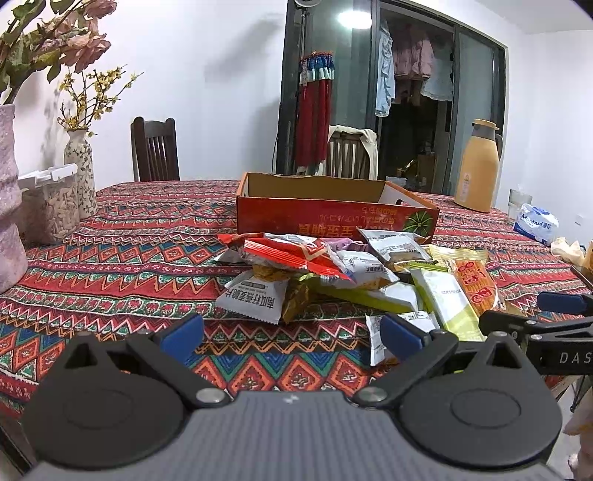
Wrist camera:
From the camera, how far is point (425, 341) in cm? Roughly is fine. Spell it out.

nine centimetres

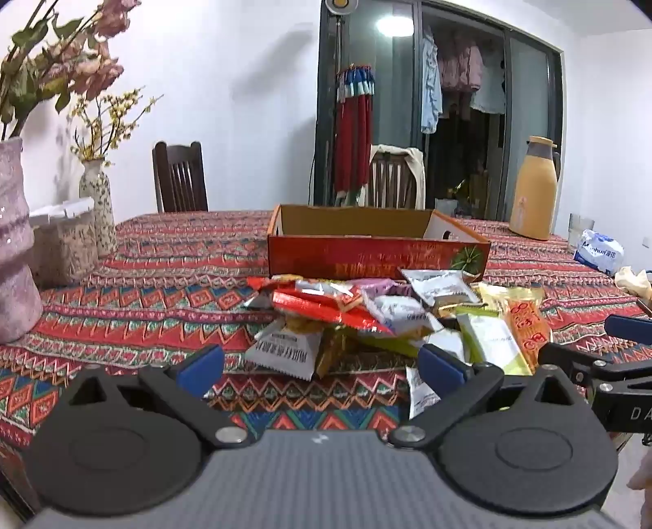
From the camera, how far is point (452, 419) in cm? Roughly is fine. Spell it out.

six centimetres

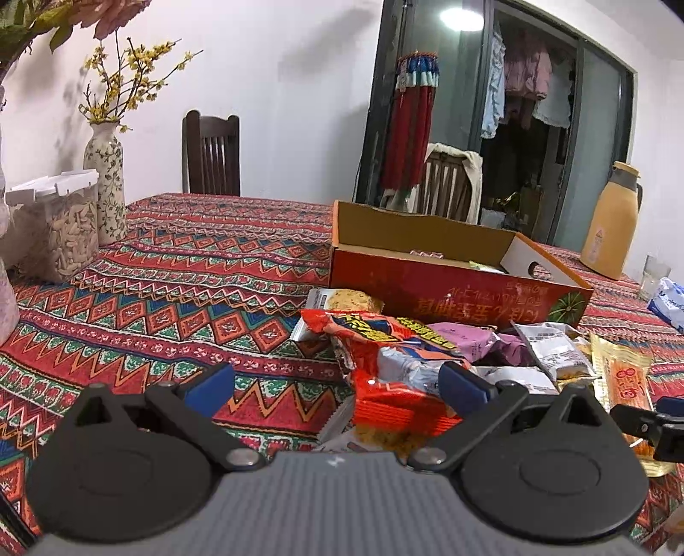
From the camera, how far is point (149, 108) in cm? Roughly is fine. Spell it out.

fifty-seven centimetres

